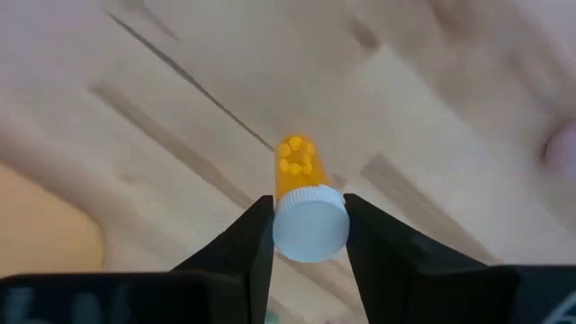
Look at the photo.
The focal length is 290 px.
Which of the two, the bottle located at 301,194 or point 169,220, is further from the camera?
Point 169,220
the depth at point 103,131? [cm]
18.8 centimeters
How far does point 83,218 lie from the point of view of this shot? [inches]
7.9 inches
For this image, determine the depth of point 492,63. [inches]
6.4 inches
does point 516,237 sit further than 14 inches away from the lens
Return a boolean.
False
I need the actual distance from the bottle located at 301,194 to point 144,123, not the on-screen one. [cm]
13.5 centimeters
